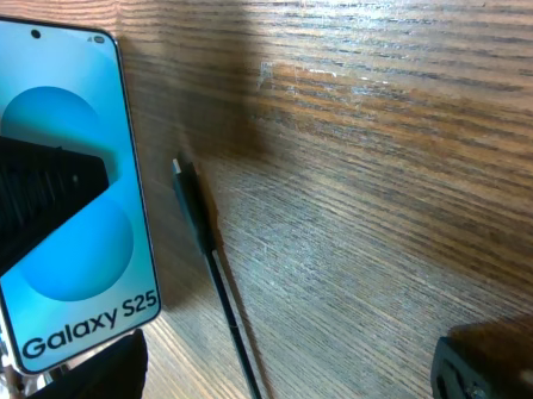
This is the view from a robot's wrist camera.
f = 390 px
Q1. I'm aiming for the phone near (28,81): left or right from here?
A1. left

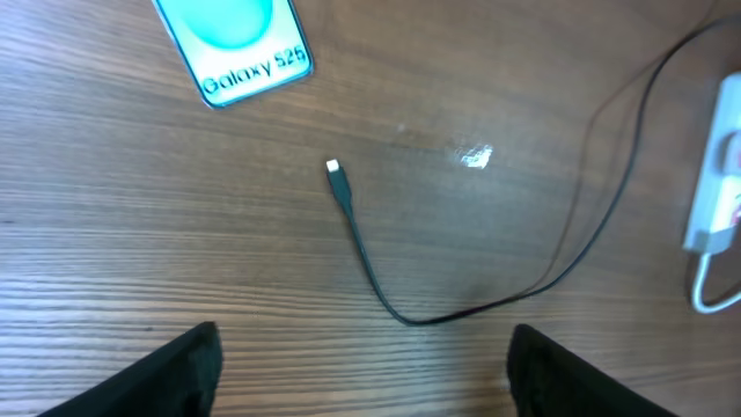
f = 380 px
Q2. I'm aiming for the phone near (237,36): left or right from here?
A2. left

